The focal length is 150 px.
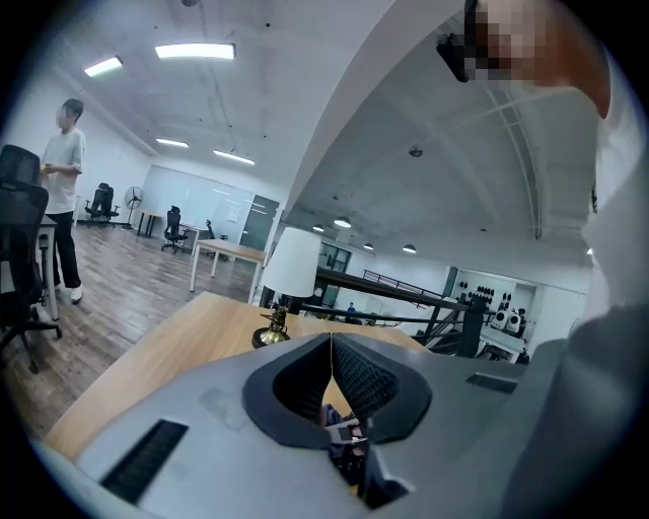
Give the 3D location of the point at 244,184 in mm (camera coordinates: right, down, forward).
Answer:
(-2654, -2362, 4294)

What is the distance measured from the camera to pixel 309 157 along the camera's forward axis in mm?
1632

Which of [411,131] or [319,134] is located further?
[411,131]

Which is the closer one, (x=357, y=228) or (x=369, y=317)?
(x=369, y=317)

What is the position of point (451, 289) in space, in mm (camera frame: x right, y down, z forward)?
(4683, 1172, 4816)

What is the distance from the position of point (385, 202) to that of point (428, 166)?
79.95 inches

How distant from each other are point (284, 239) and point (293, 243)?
0.103ft

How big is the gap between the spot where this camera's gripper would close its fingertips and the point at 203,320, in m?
0.546

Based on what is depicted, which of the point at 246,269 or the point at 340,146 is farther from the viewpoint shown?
the point at 246,269

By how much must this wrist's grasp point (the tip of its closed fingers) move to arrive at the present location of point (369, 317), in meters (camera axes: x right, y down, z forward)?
(0.286, 0.365, 0.909)

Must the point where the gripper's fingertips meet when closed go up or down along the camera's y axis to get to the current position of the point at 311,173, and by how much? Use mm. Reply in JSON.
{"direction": "up", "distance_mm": 1282}

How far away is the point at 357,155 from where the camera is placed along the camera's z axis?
2946 millimetres

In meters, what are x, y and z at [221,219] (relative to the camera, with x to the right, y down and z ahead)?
(-3.269, -1.206, 4.102)

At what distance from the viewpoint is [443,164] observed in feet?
7.490

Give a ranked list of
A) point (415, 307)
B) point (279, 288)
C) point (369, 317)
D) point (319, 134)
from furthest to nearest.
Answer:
point (415, 307)
point (319, 134)
point (369, 317)
point (279, 288)

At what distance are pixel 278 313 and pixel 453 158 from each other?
3.541 metres

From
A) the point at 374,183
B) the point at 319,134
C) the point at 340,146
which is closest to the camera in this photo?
the point at 319,134

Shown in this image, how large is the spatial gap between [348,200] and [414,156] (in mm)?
3450

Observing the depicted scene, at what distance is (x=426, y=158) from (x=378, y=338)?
3.272 metres

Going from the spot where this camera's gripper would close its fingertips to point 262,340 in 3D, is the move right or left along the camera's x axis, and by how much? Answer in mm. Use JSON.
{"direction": "left", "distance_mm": 212}

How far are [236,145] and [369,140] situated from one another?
12.965ft

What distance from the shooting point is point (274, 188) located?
4720mm

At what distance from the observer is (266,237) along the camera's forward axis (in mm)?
4813

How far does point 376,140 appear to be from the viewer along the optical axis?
2.376 meters

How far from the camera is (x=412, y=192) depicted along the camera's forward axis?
3564 millimetres

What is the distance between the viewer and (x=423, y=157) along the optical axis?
2350 millimetres

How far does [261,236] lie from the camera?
15.554 feet
